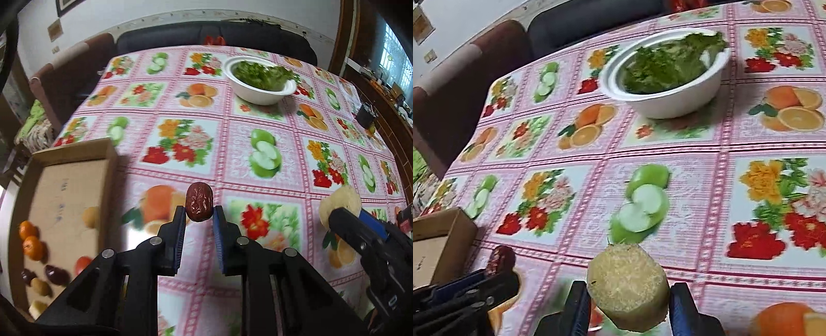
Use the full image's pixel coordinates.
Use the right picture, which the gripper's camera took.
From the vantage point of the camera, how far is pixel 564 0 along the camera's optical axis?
5.285 ft

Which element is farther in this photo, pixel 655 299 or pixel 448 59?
pixel 448 59

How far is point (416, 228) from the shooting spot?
0.35 metres

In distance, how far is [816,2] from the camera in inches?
13.32

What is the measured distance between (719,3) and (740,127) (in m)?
1.13

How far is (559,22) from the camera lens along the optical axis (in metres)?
1.49

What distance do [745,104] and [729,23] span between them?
17.2 centimetres

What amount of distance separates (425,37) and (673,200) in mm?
2734

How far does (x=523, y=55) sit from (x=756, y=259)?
189.1 cm

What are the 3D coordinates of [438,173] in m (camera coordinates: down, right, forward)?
(-0.005, -0.931, 1.365)

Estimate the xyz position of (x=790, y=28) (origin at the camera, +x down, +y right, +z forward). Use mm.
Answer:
(-201, 229, 336)

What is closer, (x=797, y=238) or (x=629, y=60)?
(x=797, y=238)

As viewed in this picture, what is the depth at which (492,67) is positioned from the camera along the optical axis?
154.9 cm

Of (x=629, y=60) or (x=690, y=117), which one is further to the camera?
(x=629, y=60)

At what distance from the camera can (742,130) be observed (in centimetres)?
26.7

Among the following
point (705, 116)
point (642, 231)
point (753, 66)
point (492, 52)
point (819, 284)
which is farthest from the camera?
point (492, 52)

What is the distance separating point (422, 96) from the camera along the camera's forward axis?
118.1 centimetres

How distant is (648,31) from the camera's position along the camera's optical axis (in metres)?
0.45

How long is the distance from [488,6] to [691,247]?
216.0cm

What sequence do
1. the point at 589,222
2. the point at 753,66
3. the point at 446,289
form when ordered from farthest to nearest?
the point at 753,66, the point at 589,222, the point at 446,289

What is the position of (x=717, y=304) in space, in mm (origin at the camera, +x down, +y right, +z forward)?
(82, 61, 165)

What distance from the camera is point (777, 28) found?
34.5cm

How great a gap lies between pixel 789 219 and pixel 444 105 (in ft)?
4.98
